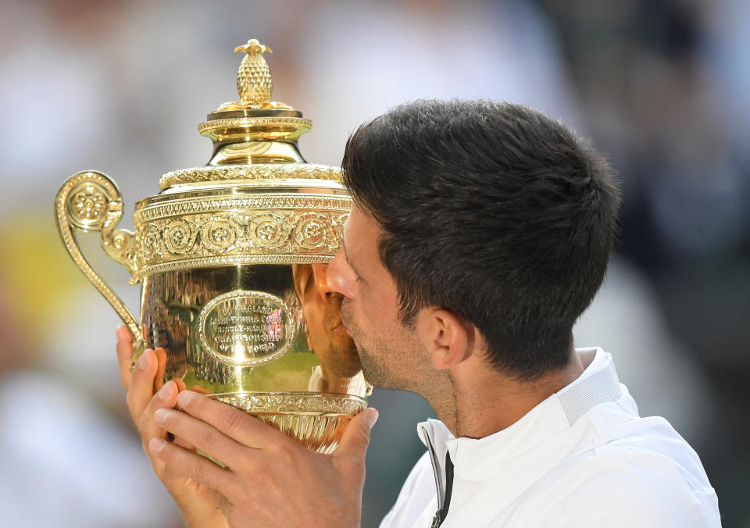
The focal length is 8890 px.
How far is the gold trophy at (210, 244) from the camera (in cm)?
620.1
